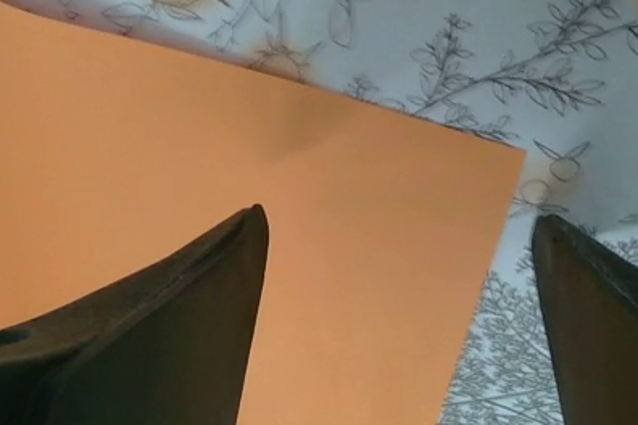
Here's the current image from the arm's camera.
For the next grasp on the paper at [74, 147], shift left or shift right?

left

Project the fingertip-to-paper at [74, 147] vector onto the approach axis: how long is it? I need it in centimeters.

3.4 centimeters

